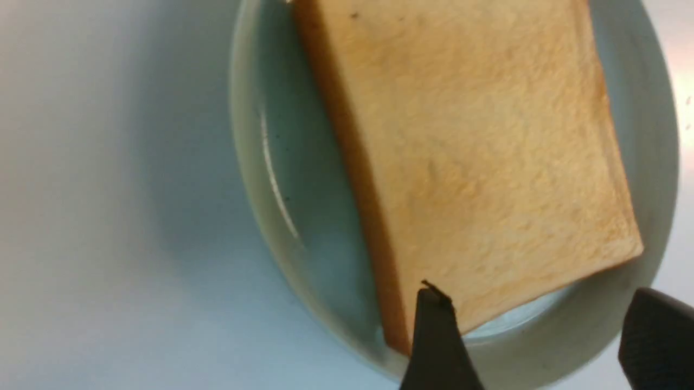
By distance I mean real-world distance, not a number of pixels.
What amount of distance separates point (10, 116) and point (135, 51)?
0.120 ft

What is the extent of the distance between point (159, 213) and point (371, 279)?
7.1cm

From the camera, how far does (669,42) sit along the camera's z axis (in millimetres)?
245

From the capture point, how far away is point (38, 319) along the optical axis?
0.131 metres

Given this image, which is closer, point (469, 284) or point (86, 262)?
point (86, 262)

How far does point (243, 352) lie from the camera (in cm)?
15.3

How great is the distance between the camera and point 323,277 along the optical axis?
0.534 ft

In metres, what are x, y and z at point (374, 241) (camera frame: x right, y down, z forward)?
(0.008, 0.013, 0.159)

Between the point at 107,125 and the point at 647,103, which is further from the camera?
the point at 647,103

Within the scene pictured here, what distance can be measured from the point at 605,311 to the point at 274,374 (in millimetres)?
135

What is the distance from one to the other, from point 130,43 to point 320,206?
7.3 cm

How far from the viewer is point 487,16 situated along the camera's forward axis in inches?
6.73

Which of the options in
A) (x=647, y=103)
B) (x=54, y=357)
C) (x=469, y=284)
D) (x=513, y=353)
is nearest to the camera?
(x=54, y=357)

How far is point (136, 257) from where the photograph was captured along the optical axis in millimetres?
141

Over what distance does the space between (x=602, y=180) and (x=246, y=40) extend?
0.141m

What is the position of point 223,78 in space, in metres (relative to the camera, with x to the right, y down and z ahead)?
(-0.039, -0.038, 0.151)

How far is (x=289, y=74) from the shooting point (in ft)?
0.517

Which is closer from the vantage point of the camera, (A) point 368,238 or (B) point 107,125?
(B) point 107,125

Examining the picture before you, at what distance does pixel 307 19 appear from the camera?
0.152 m

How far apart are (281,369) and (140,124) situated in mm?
87

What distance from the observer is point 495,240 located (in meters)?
0.167

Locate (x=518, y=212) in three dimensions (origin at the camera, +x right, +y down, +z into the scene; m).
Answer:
(0.059, 0.004, 0.172)

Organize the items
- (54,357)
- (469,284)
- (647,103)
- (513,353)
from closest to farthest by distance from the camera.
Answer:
(54,357) < (469,284) < (513,353) < (647,103)
